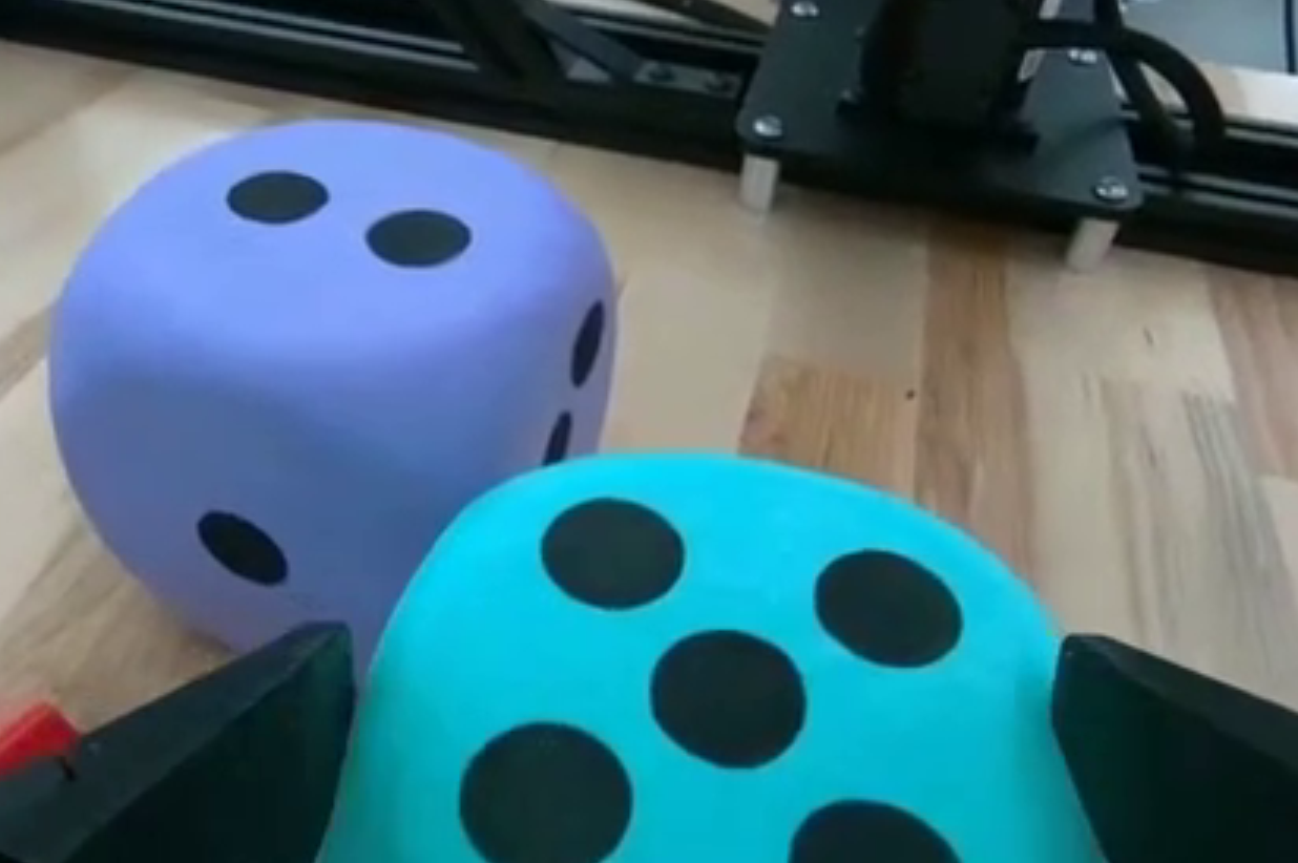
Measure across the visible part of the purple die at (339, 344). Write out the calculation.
Actual size ≈ 10.5 cm
Opposite edges: (117, 555), (527, 167)
Apparent size = √((527 − 117)² + (555 − 167)²) = 564 px
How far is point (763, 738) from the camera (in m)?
0.104
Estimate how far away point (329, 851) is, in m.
0.103
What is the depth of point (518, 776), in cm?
10.0
